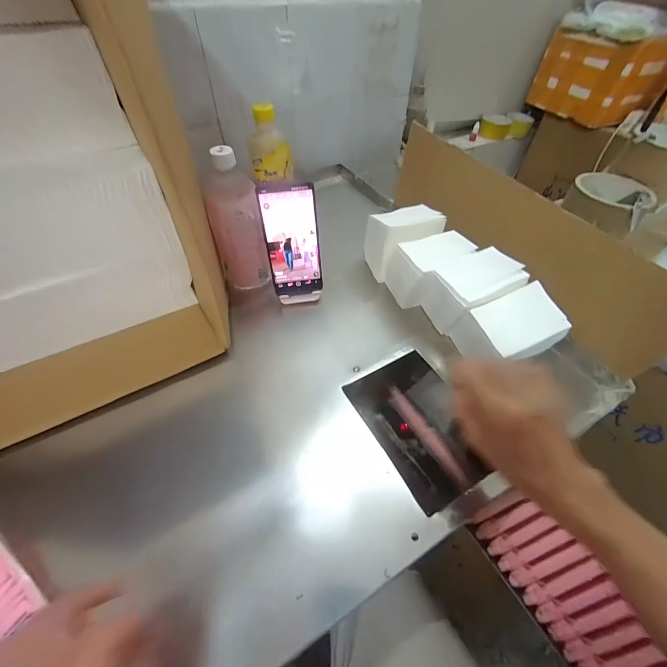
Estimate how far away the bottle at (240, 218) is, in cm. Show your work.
Opposite edges: (220, 144), (247, 290)
Actual size parallel to the image plane ≈ 22.1 cm
Apparent size = √((247 − 220)² + (290 − 144)²) = 148 px
Focal length ≈ 310 px
Distance = focal length × actual size / apparent size = 310 × 22.1 / 148 = 46.3 cm
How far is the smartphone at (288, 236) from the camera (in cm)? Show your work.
Opposite edges: (283, 183), (295, 304)
Actual size parallel to the image plane ≈ 17.6 cm
Apparent size = √((295 − 283)² + (304 − 183)²) = 122 px
Distance = focal length × actual size / apparent size = 310 × 17.6 / 122 = 44.7 cm
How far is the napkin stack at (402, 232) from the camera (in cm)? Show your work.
Opposite edges: (373, 276), (445, 215)
Actual size parallel to the image plane ≈ 15.8 cm
Apparent size = √((445 − 373)² + (276 − 215)²) = 94 px
Distance = focal length × actual size / apparent size = 310 × 15.8 / 94 = 52.1 cm
